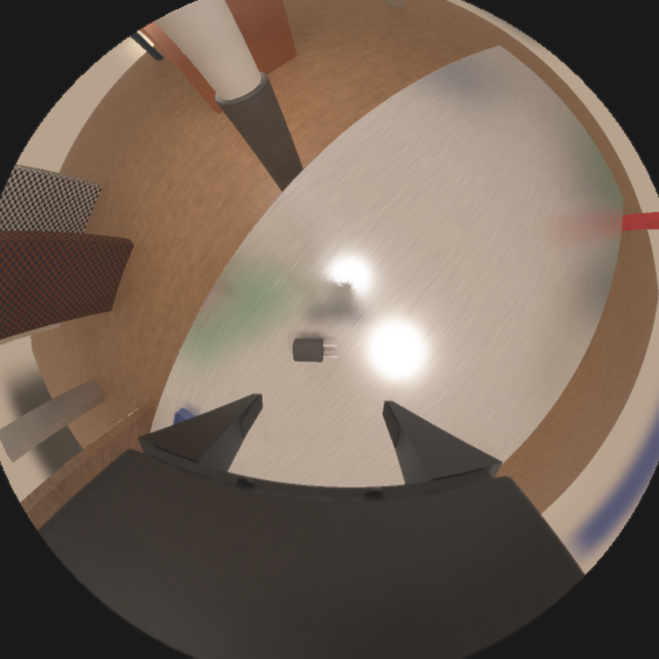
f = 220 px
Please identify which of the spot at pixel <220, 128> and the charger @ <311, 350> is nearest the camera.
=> charger @ <311, 350>
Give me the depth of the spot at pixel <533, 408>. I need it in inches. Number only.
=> 10
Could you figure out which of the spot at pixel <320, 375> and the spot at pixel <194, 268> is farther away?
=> spot at pixel <194, 268>
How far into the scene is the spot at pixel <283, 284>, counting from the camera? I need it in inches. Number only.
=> 10
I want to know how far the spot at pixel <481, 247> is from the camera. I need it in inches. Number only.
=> 9
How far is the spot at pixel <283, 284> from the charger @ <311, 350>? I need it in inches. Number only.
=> 3
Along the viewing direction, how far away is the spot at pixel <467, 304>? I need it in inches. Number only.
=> 9
